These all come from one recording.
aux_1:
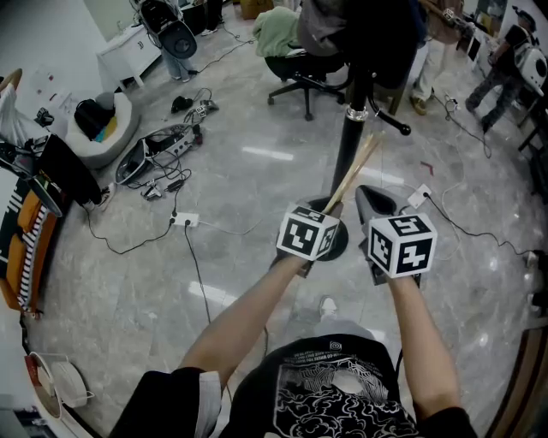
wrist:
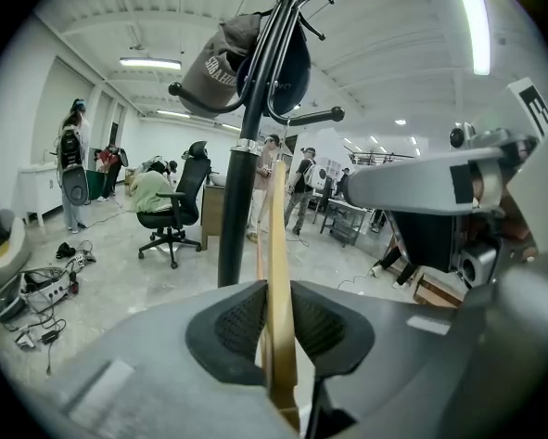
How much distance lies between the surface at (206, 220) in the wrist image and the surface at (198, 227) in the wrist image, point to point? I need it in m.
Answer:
Best guess: 0.70 m.
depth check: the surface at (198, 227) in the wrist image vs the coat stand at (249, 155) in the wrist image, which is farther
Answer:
Probably the surface at (198, 227) in the wrist image.
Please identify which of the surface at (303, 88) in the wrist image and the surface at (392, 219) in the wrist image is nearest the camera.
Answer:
The surface at (392, 219) in the wrist image is closer.
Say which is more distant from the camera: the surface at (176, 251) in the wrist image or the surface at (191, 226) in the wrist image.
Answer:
Probably the surface at (191, 226) in the wrist image.
